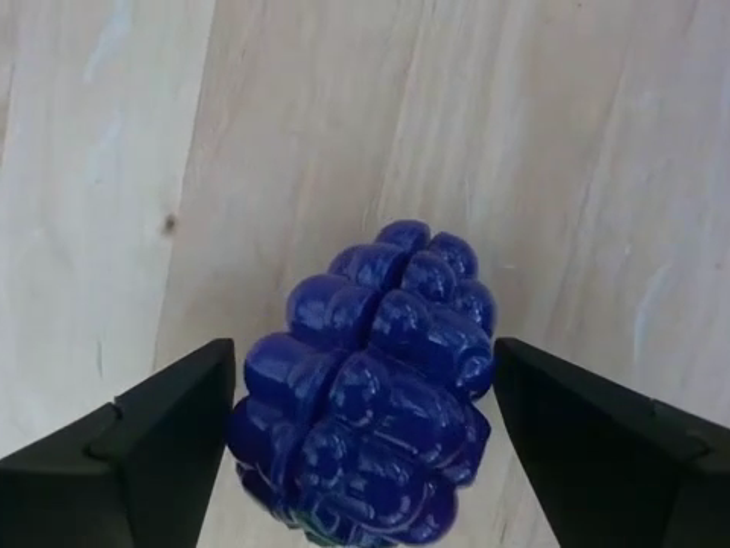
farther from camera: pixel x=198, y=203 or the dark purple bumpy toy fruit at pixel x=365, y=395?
The farther one is pixel x=198, y=203.
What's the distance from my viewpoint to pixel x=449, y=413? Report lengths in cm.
Somewhere near 8.2 cm.
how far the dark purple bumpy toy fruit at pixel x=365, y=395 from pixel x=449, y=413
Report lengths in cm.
Roughly 1.4 cm in a straight line.
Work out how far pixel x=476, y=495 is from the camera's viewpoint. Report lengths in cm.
12.8 cm.
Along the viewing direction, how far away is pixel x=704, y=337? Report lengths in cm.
About 12.4 cm.
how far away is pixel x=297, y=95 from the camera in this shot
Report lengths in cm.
Roughly 11.7 cm from the viewpoint.
